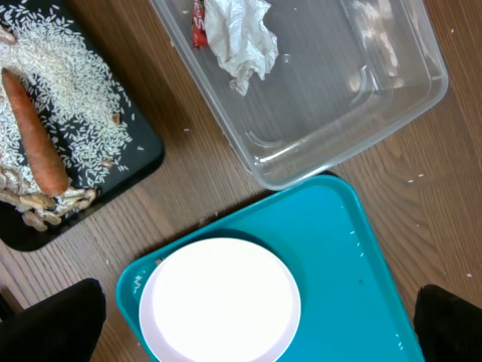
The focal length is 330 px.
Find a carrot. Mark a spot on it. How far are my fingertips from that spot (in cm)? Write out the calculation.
Where the fingertips would meet: pixel (258, 297), depth ≈ 9.5 cm
Carrot: pixel (44, 160), depth ≈ 31.1 cm
Ahead = object depth − fingertip depth = 31.1 − 9.5 = 21.6 cm
Right of the fingertips ≈ -20.8 cm
Down from the fingertips ≈ -5.5 cm
Distance = √(ahead² + right² + down²) = √(21.6² + (-20.8)² + (-5.5)²) = 30.5 cm
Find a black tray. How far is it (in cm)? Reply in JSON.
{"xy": [22, 237], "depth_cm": 33.6}
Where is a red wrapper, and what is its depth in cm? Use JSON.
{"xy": [201, 43], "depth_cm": 32.1}
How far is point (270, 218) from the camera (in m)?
0.383
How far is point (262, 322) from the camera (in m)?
0.392
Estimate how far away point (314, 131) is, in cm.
37.1
